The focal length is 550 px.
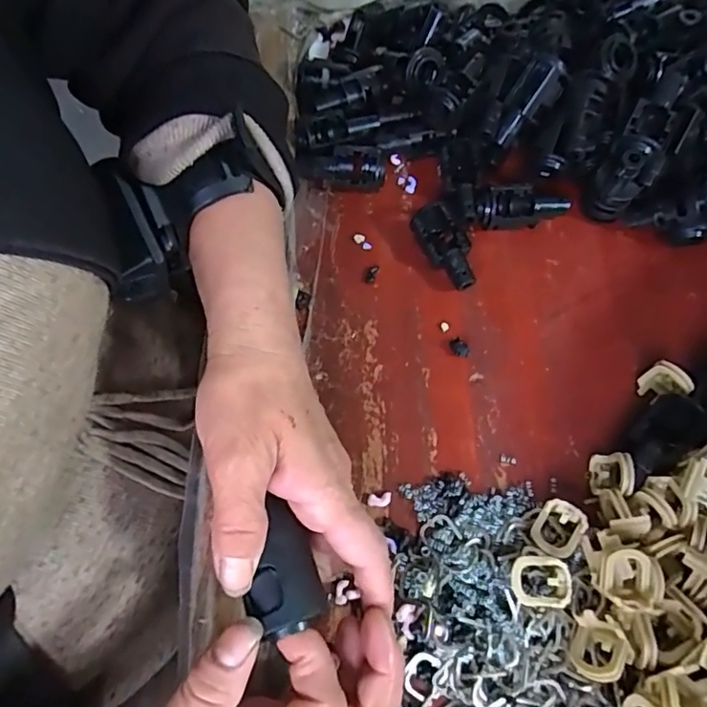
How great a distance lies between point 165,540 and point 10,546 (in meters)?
0.117

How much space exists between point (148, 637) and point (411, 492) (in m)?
0.178

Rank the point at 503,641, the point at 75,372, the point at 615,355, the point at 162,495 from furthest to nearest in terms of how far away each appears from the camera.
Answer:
the point at 615,355 → the point at 162,495 → the point at 503,641 → the point at 75,372

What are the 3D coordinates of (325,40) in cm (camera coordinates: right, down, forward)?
(-2.1, -23.1, 40.2)

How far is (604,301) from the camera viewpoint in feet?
1.063

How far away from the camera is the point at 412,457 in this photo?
0.294 meters

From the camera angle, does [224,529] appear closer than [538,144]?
Yes

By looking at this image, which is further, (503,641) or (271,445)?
(503,641)

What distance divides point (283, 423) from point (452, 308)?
15.7 centimetres

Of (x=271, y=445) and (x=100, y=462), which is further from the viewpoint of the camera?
(x=100, y=462)

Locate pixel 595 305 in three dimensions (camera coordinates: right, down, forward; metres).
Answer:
(0.144, -0.029, 0.324)

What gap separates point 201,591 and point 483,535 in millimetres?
138

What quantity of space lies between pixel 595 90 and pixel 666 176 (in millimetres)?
65

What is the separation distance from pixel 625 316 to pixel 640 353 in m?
0.024

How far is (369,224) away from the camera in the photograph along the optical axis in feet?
1.138

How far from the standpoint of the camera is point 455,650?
0.812 feet

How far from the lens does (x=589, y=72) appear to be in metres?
0.323

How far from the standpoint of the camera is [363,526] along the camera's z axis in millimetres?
215

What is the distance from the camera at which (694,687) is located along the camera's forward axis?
0.727ft

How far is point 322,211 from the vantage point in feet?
1.158

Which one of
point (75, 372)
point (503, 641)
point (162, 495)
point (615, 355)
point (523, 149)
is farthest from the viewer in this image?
point (523, 149)

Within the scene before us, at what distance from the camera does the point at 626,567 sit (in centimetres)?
24.1

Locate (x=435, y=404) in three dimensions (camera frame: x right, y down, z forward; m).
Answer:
(0.045, 0.028, 0.304)
